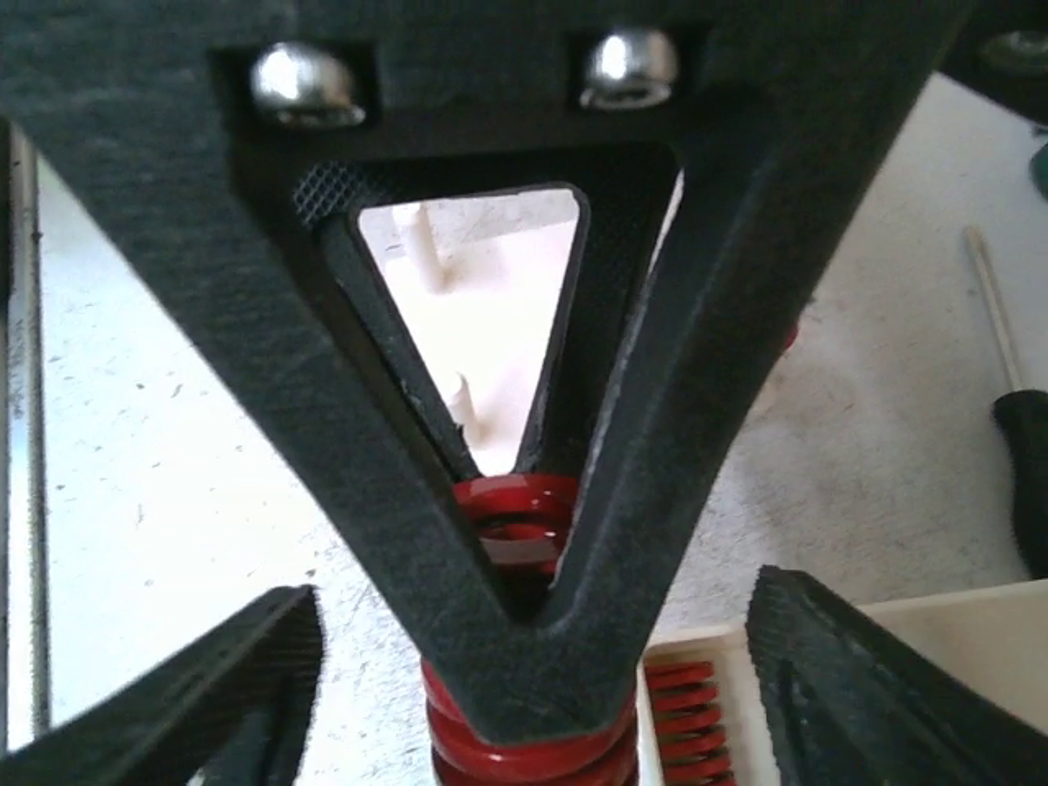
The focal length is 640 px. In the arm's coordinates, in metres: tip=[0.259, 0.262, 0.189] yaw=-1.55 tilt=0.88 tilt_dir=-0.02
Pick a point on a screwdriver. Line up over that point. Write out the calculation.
Screwdriver: at (1024, 475)
Going straight down, the gripper lands at: (525, 609)
Error right in the picture ~ 0.218 m
Error up in the picture ~ 0.067 m
Picture right, in the arm's axes = (cos(yaw), sin(yaw)) = (cos(-1.55), sin(-1.55)) = (0.021, -1.000)
Picture up, in the arm's axes = (-sin(yaw), cos(yaw)) = (1.000, 0.021)
Move = error right * picture right + error up * picture up = 0.218 * (0.021, -1.000) + 0.067 * (1.000, 0.021) = (0.072, -0.217) m
Goal = tip + move = (0.259, 0.262) + (0.072, -0.217) = (0.331, 0.045) m
Length of the move = sqrt(0.072**2 + (-0.217)**2) = 0.229 m
Lined up to begin with (within 0.02 m)? 0.229 >= 0.02, so no
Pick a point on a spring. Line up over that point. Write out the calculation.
Spring: at (524, 762)
Going straight down, the gripper lands at: (525, 609)
Error right in the picture ~ 0.000 m
Error up in the picture ~ -0.019 m
Picture right, in the arm's axes = (cos(yaw), sin(yaw)) = (cos(-1.55), sin(-1.55)) = (0.021, -1.000)
Picture up, in the arm's axes = (-sin(yaw), cos(yaw)) = (1.000, 0.021)
Move = error right * picture right + error up * picture up = 0.000 * (0.021, -1.000) + (-0.019) * (1.000, 0.021) = (-0.019, 0.000) m
Goal = tip + move = (0.259, 0.262) + (-0.019, 0.000) = (0.240, 0.262) m
Length of the move = sqrt((-0.019)**2 + 0.000**2) = 0.019 m
Lined up to begin with (within 0.02 m)? 0.019 < 0.02, so yes
